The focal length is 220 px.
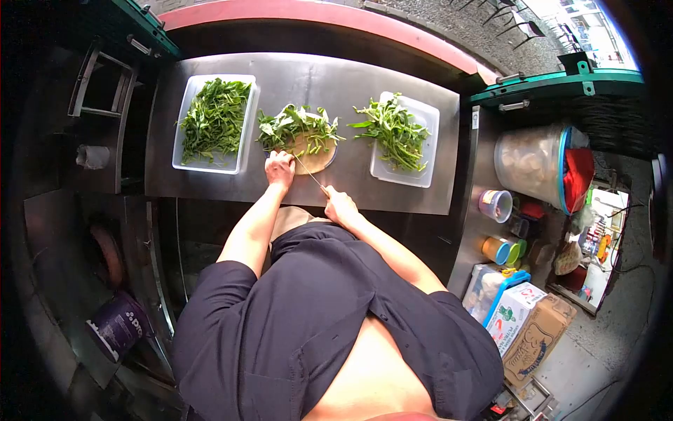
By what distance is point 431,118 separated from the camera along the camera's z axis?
790 millimetres

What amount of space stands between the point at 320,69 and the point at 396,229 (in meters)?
1.323

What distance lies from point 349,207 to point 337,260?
0.274 metres

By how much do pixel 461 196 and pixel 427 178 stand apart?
26.0 cm

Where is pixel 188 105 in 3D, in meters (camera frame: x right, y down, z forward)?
(-0.552, -0.385, 0.581)

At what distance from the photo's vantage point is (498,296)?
73.9cm

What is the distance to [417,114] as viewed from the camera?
77.0 cm

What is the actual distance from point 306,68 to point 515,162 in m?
0.991

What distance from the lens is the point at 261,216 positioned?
1.522 feet

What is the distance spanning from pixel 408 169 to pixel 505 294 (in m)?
0.743

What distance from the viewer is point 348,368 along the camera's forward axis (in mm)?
163

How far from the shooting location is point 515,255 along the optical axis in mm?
996

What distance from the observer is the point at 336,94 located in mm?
705

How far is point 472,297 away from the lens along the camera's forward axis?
0.932 meters

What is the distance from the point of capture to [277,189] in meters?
0.606

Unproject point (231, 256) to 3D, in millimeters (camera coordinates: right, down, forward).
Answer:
(-198, 85, 357)

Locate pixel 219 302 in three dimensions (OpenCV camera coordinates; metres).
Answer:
(-0.146, 0.114, 0.218)

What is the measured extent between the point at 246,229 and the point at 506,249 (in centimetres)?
118.0
